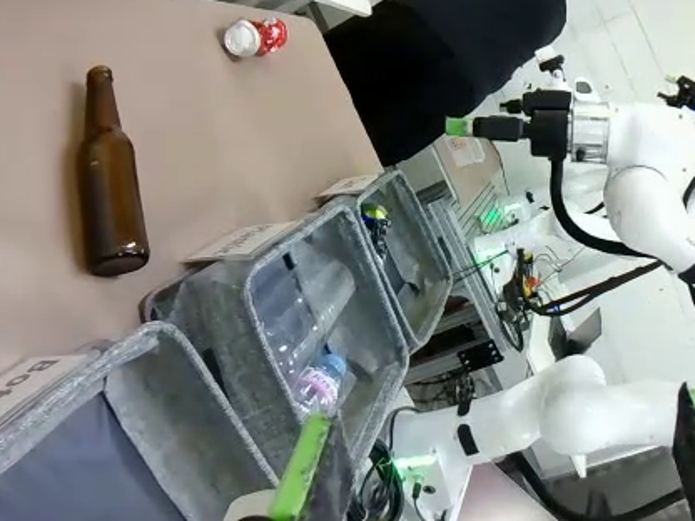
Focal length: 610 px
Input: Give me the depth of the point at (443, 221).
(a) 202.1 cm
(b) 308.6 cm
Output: a
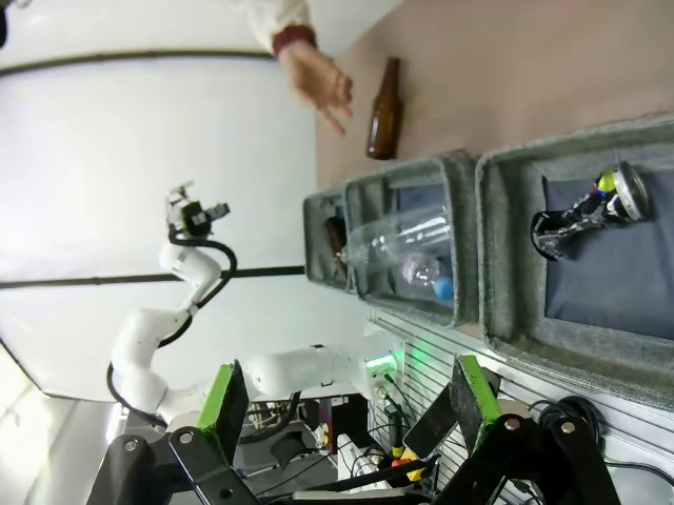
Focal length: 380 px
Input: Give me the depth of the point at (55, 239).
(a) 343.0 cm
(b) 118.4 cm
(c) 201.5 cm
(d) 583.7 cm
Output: b
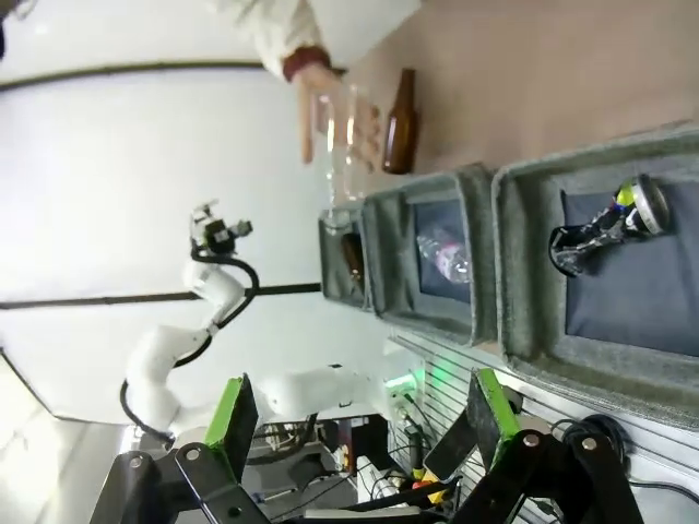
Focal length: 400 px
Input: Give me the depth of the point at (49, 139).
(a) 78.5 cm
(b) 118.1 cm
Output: b
